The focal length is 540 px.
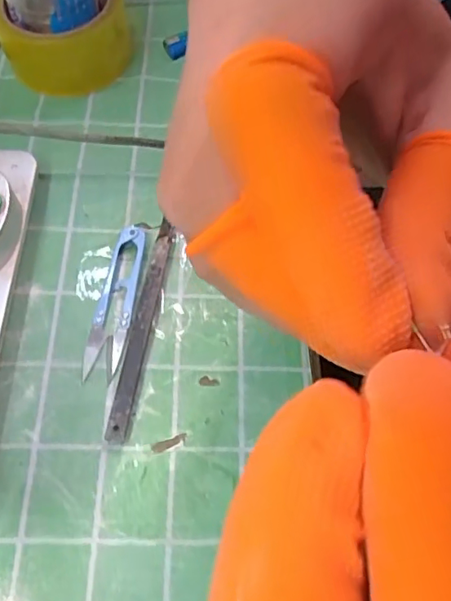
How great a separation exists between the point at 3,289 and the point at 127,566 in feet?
0.562

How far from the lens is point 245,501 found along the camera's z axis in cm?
7.3

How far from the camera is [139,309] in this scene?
33.5 cm

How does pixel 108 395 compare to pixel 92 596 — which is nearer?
pixel 92 596

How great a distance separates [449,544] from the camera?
0.058m

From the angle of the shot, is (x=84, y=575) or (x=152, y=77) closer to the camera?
(x=84, y=575)

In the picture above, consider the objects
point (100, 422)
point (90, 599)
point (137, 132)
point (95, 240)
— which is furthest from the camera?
point (137, 132)

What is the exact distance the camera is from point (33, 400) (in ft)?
1.032

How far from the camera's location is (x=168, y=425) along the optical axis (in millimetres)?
316

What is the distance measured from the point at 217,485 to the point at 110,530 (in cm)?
6.1

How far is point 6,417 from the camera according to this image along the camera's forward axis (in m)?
0.313

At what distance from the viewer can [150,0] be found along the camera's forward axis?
469 mm

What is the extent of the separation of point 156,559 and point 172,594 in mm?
19

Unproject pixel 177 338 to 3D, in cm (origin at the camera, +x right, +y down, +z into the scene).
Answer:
(-3.0, 2.4, 33.6)

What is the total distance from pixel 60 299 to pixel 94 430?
0.286 feet

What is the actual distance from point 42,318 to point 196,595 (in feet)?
0.595

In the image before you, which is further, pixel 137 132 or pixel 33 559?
pixel 137 132

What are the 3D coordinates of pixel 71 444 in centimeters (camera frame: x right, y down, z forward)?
(-8.7, 8.2, 30.7)

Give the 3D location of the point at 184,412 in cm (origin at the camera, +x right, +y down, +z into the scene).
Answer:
(-2.4, 6.5, 31.7)

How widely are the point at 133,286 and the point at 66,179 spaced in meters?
0.107

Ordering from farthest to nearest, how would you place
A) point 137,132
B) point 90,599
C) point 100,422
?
1. point 137,132
2. point 100,422
3. point 90,599

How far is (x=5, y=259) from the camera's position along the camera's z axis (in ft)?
1.082

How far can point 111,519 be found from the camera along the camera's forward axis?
0.947 feet
